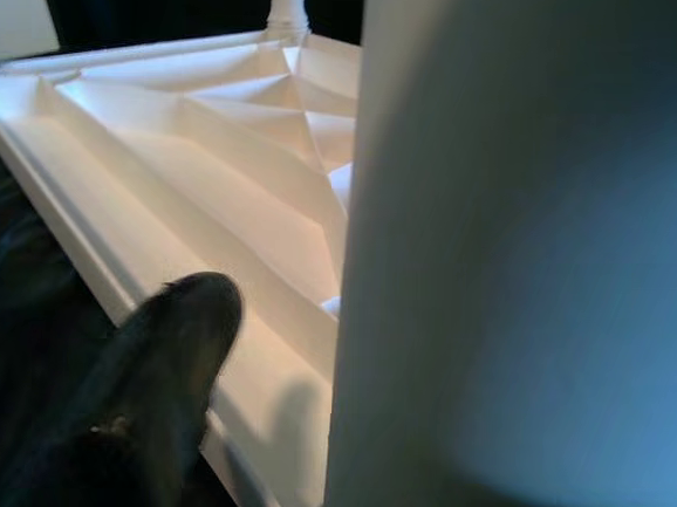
Operator: For this photo, is the spot at pixel (209, 389) or the spot at pixel (24, 169) closer to the camera?
Robot: spot at pixel (209, 389)
Operator: What's the camera depth reading for the spot at pixel (246, 500)? In millimeters, please. A rough figure will do. Number only.
Robot: 104
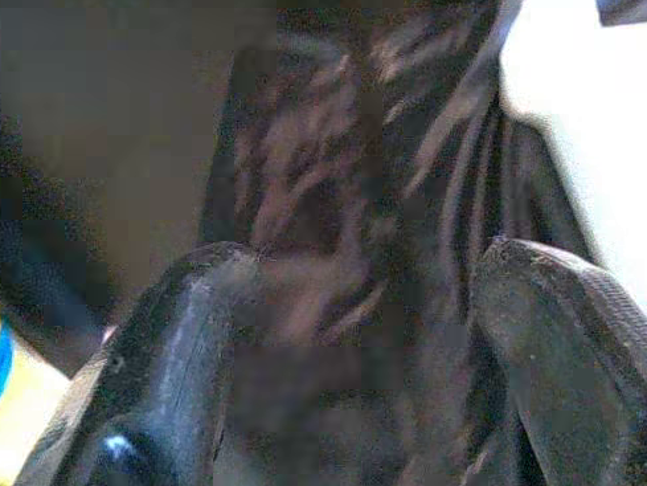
Operator: For this photo, is the spot at pixel (245, 297) or the spot at pixel (0, 290) closer to the camera?
Robot: spot at pixel (245, 297)
Operator: What's the camera depth reading for the spot at pixel (58, 350)? In millimeters, please. A rough figure will do. Number only.
Robot: 842
